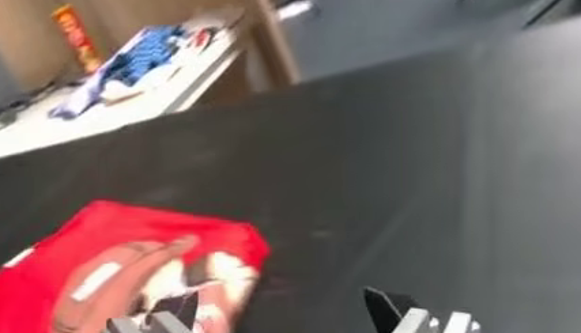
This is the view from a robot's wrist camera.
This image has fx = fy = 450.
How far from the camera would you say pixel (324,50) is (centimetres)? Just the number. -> 334
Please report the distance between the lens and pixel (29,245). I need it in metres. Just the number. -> 0.52
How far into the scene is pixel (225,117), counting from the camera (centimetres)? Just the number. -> 63
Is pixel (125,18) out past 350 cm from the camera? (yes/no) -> no
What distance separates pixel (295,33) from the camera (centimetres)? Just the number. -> 403
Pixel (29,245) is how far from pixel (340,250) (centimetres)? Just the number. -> 41
